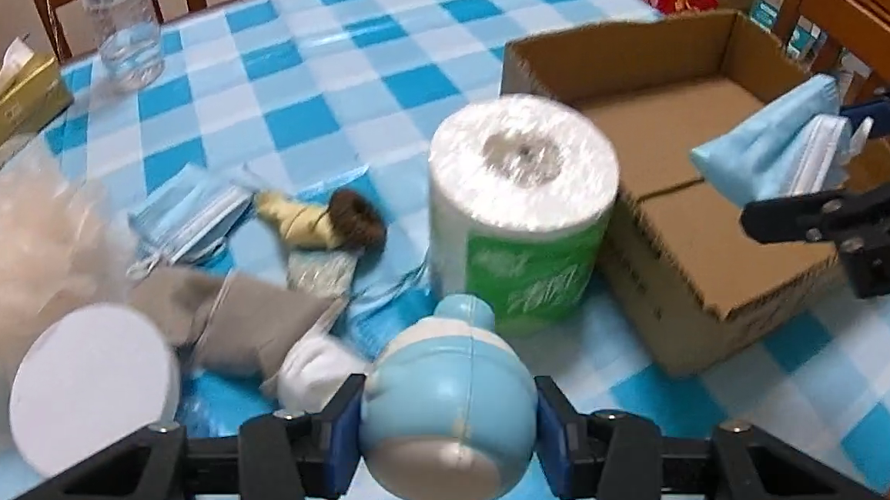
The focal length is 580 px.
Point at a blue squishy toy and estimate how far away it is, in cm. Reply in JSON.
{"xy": [447, 414], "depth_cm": 11.7}
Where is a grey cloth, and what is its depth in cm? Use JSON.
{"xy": [237, 324], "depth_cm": 31.3}
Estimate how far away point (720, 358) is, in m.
0.309
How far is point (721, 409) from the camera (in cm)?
30.5
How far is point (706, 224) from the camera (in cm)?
37.7
